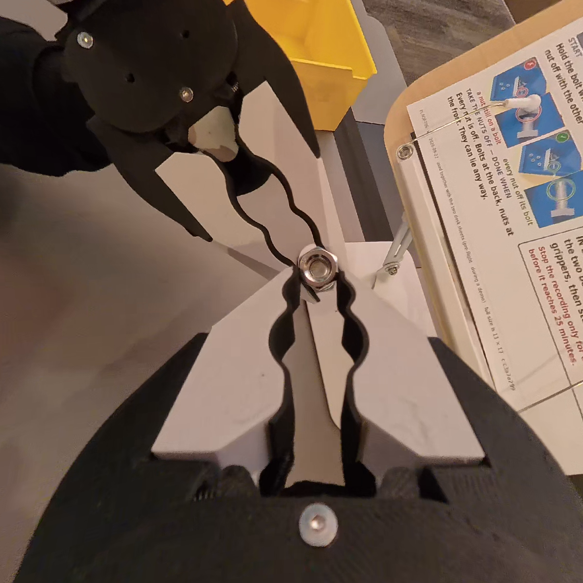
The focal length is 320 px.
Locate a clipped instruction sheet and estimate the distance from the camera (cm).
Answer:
(554, 253), 19.3 cm

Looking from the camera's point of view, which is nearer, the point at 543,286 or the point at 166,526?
the point at 166,526

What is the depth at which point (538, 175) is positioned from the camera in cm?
20.8

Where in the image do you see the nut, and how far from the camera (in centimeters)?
(317, 268), 14.2 centimeters

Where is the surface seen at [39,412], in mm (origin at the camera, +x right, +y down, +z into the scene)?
(-201, 99, 273)

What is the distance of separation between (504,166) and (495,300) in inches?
3.86

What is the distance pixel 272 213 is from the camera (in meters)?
0.405

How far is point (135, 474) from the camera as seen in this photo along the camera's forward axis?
6.1cm

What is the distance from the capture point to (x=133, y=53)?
14.7cm

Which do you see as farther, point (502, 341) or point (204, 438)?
point (502, 341)

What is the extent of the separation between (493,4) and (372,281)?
341.4cm

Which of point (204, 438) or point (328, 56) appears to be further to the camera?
point (328, 56)

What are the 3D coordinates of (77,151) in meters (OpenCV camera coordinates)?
(-0.148, -0.098, 0.244)

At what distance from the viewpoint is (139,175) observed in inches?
6.28

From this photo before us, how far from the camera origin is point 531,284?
0.639 ft

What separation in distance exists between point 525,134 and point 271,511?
10.97 inches

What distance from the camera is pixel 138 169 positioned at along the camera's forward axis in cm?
15.9

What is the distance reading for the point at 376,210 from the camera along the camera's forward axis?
0.454 m

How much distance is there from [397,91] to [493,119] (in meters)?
0.411
